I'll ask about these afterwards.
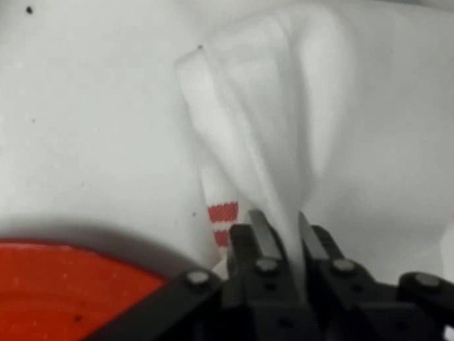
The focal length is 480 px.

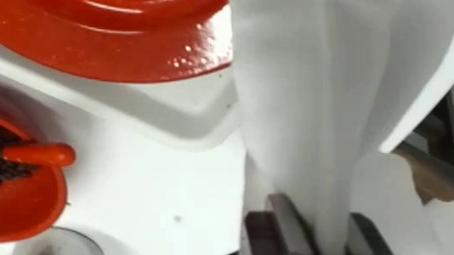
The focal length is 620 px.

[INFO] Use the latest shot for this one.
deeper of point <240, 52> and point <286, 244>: point <240, 52>
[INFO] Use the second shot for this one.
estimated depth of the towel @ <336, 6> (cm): 16.5
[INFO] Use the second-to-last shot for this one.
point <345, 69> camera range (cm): 17.7
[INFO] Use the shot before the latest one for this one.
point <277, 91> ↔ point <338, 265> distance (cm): 6.6
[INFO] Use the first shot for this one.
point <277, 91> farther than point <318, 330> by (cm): 7.4
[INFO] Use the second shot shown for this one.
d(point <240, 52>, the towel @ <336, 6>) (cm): 2.8
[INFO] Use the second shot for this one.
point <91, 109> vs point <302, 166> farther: point <91, 109>
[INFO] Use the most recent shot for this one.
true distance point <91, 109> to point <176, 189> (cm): 13.0
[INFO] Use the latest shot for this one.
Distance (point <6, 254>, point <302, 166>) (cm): 52.1
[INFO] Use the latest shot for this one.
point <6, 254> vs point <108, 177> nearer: point <108, 177>
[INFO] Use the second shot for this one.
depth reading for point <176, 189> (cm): 52.9
